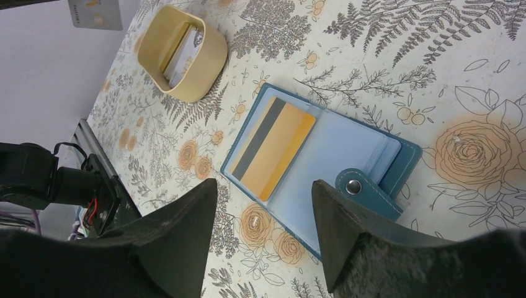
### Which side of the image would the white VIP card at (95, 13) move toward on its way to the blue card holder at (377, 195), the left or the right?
right

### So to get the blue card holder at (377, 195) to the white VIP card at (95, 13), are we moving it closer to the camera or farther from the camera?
farther

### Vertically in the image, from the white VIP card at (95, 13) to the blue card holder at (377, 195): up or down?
down

